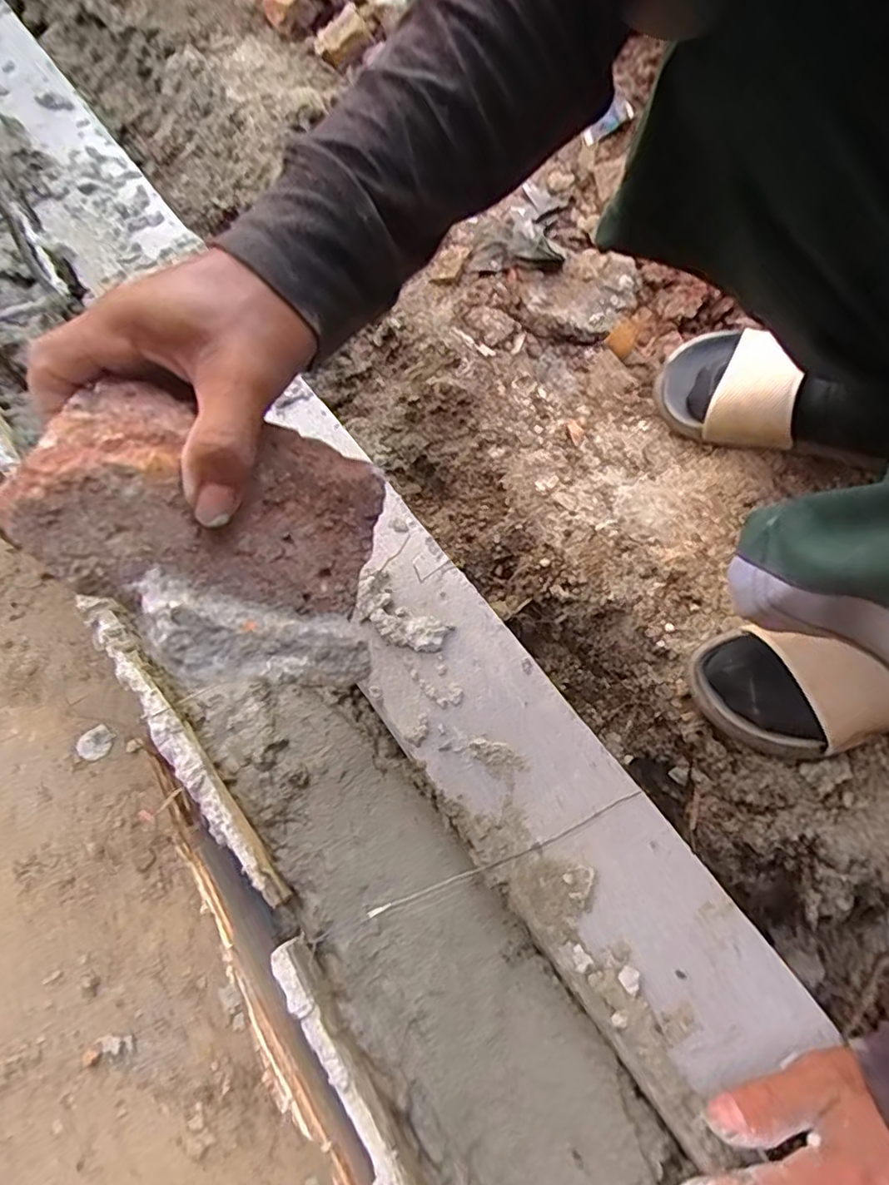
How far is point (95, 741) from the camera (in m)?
0.492
